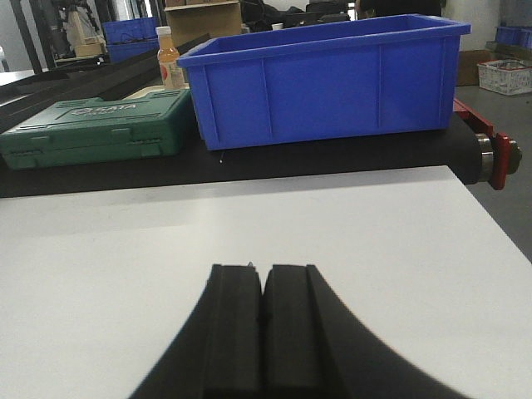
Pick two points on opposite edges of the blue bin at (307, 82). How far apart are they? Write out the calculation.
Real size ≈ 44.0 cm
Opposite edges: (192, 93), (456, 68)
Apparent size = sqrt((456 - 192)^2 + (93 - 68)^2) = 265 px
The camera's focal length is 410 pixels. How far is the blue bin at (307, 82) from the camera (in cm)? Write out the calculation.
Distance = focal length * real size / apparent size = 410 * 44.0 / 265 = 68.1 cm
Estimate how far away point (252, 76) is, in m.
0.698
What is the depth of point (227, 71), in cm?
69.7
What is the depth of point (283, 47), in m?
0.663
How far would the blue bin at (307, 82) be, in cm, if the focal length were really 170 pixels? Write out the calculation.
Distance = focal length * real size / apparent size = 170 * 44.0 / 265 = 28.2 cm
